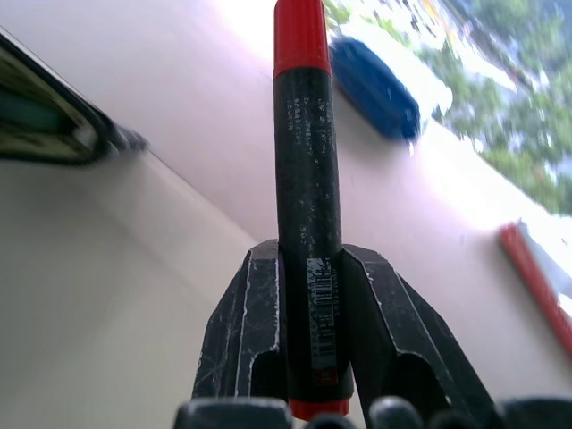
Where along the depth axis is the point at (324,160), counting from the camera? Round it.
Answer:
approximately 0.09 metres
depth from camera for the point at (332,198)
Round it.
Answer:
approximately 0.09 metres
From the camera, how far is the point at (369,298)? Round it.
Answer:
approximately 0.07 metres
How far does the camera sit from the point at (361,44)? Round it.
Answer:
approximately 0.41 metres
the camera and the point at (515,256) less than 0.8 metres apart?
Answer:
yes
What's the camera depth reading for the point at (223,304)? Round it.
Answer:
approximately 0.07 metres
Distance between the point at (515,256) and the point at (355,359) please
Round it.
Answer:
approximately 0.45 metres
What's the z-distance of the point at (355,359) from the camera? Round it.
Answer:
approximately 0.08 metres
